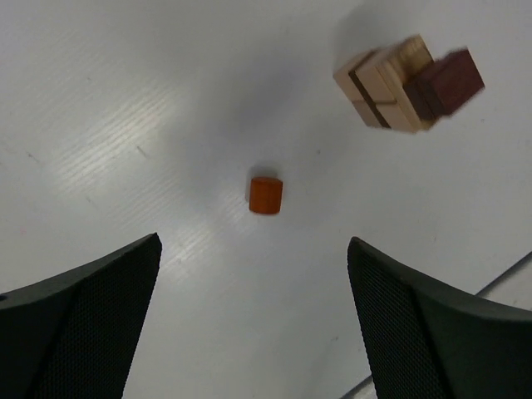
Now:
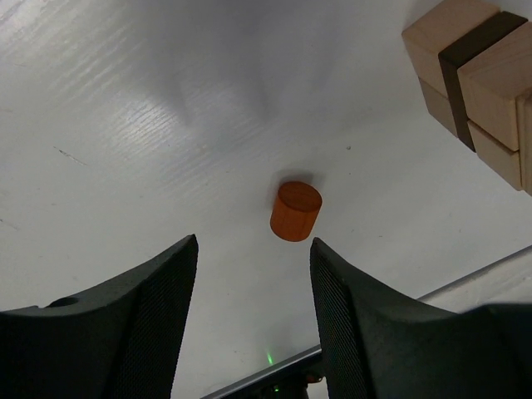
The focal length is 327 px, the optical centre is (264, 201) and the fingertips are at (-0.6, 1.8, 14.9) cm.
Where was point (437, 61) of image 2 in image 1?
[350, 79]
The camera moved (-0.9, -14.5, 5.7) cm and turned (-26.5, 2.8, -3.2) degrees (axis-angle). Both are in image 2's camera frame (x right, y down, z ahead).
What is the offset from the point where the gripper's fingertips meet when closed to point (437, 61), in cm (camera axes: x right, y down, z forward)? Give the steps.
In image 1: (350, 79)
Lens distortion: small
Corrected for the turn = (350, 79) rotated by (26.5, -2.8, 3.2) degrees = (375, -137)
Parallax in y = -137 - 61 = -198 px
Pixels from centre = -137 - 201 = -338 px
Depth = (focal length * move down - pixels from centre * move ahead) / parallax = (327 * (-14.5) - (-338) * 5.7) / (-198) = (-4741.5 - (-1926.6)) / (-198) = -2814.9 / (-198) = 14.2 cm
Right of the camera = (x - centre x) * depth / focal length = (437 - 264) * 14.2 / 327 = 7.5 cm
Down from the camera = (y - centre y) * depth / focal length = (61 - 201) * 14.2 / 327 = -6.1 cm
Offset = (right, down, depth) - fingertips = (7.5, -6.1, 14.2) - (-0.6, 1.8, 14.9) = (8.1, -7.9, -0.7) cm
Between the fingers? no
